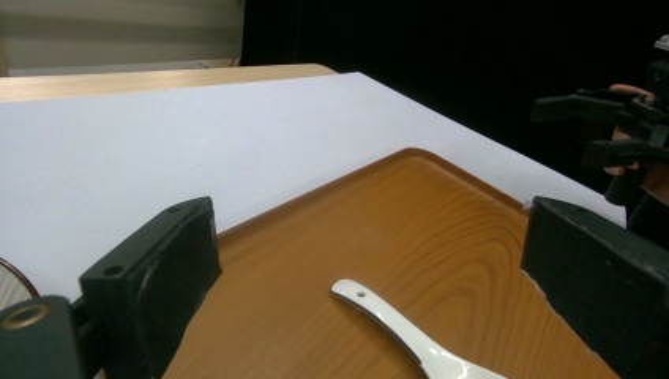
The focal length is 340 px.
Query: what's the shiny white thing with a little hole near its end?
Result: it's a spoon.
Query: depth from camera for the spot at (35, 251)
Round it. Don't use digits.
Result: nineteen centimetres
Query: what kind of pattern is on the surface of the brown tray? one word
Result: woodgrain
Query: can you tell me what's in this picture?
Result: a white spoon rests on a brown wood-look tray on a white table surface, with black gripper jaws on both sides and another black gripper off to the right.
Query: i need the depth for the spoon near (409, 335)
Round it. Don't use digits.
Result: nineteen centimetres
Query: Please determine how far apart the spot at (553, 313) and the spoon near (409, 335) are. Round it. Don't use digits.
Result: fourteen centimetres
